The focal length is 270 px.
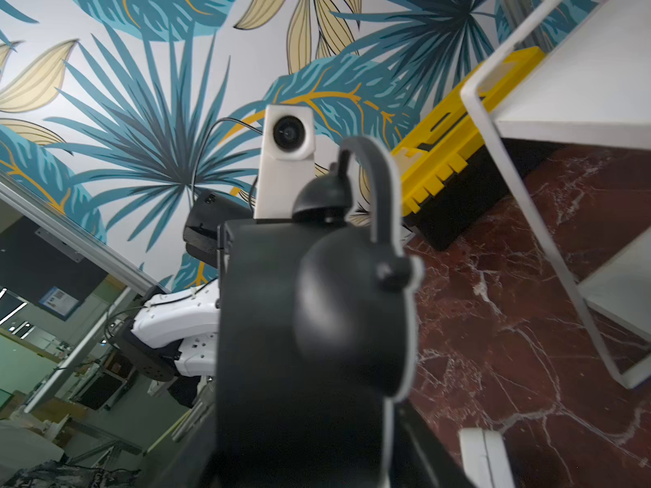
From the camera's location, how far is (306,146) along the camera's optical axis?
18.2 cm

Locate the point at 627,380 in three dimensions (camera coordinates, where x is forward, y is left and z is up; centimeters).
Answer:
(30.8, -31.6, -13.4)

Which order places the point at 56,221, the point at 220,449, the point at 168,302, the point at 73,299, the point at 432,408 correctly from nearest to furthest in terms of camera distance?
1. the point at 220,449
2. the point at 168,302
3. the point at 432,408
4. the point at 56,221
5. the point at 73,299

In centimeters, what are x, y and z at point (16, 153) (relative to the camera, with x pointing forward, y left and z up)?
(51.0, 61.7, 16.9)

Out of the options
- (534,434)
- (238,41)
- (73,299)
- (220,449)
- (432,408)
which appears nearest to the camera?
(220,449)

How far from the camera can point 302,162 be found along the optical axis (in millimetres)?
183

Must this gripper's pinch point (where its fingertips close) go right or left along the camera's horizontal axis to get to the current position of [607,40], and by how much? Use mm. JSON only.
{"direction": "right", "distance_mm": 139}

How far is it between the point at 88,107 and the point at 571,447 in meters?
0.875

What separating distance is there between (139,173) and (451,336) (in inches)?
26.85

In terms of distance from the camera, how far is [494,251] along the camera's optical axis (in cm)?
51.4

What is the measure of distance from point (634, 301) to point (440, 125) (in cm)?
42.6

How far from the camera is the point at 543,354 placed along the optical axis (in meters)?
0.373

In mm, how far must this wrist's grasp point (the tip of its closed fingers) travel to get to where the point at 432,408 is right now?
405

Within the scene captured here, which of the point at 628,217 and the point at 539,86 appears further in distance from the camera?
the point at 628,217

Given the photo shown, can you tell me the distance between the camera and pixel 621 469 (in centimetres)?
27.9

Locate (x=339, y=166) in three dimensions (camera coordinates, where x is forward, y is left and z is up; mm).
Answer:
(87, -4, 23)

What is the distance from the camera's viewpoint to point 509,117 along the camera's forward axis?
0.507 feet

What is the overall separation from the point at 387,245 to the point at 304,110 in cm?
14.6

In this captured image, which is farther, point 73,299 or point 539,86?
point 73,299

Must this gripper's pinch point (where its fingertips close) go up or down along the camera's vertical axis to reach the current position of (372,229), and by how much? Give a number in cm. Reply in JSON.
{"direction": "up", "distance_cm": 5.3}

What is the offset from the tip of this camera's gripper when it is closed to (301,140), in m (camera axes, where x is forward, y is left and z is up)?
(0.086, 0.012, 0.114)

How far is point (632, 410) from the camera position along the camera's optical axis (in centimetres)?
29.7

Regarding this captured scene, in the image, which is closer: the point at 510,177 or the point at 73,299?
the point at 510,177

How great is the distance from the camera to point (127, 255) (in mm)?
631

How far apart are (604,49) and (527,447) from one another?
373 mm

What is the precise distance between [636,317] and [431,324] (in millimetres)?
316

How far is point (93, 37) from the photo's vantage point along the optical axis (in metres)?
0.470
